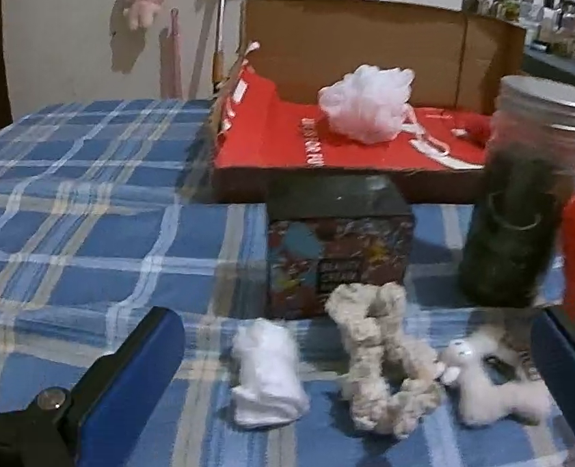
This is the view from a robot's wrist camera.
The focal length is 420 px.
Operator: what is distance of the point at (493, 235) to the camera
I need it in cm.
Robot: approx. 20.2 centimeters
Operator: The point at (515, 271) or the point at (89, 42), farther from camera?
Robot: the point at (89, 42)
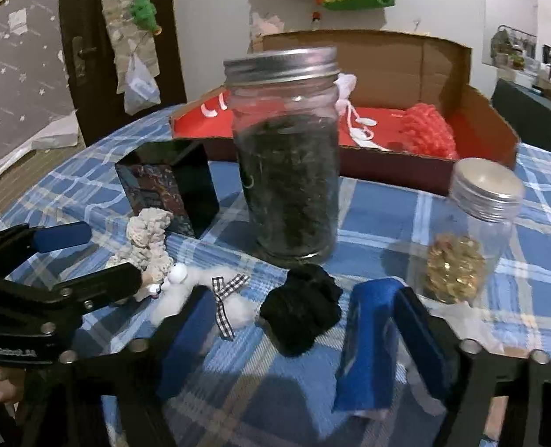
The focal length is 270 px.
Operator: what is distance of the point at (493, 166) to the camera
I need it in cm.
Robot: approx. 10.3 centimeters
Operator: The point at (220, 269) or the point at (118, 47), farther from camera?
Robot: the point at (118, 47)
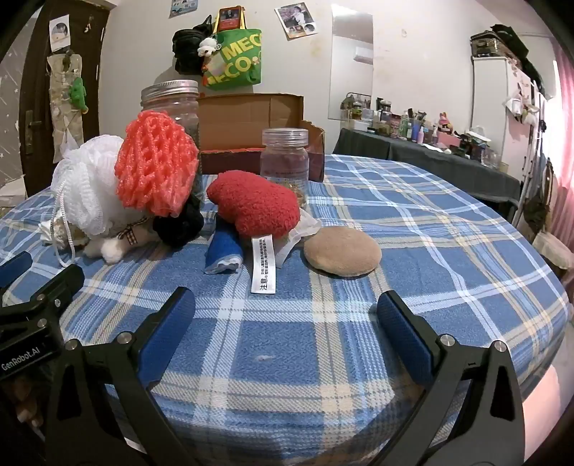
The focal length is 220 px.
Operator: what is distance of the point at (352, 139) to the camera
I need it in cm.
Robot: approx. 113.2 centimeters
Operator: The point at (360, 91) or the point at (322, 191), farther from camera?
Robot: the point at (360, 91)
